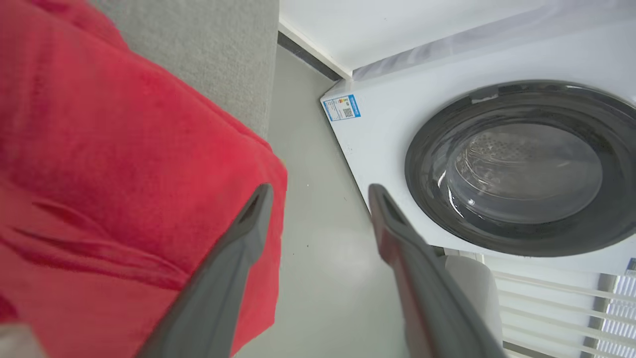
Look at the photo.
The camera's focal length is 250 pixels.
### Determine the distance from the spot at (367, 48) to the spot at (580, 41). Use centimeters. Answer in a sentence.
The segment joining the spot at (367, 48) and the spot at (580, 41) has a length of 40.5cm.

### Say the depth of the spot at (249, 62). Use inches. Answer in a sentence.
Seen from the camera, the spot at (249, 62) lies at a depth of 8.1in.

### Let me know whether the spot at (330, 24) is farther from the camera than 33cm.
Yes.

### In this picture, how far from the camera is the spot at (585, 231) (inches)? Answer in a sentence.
In camera coordinates, the spot at (585, 231) has a depth of 19.1in.

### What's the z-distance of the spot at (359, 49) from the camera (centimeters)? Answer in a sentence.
The distance from the camera to the spot at (359, 49) is 62.3cm.

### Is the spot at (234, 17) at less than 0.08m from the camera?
No.

